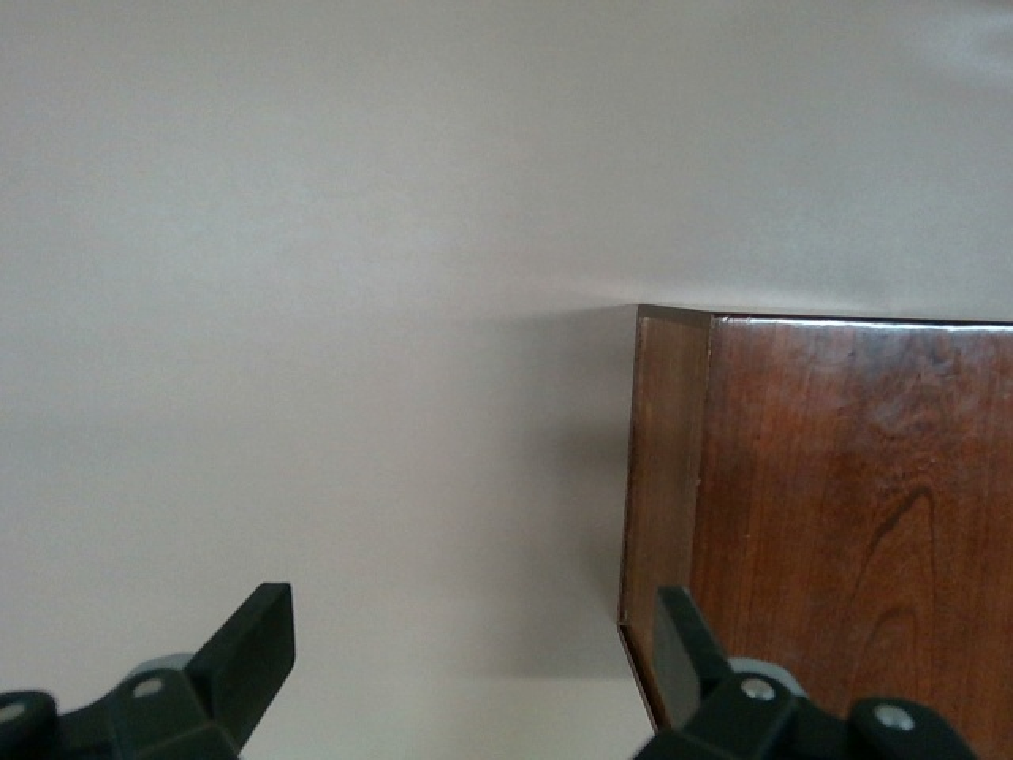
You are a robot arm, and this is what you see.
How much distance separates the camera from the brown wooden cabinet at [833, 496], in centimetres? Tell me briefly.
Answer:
Close to 42.1 centimetres.
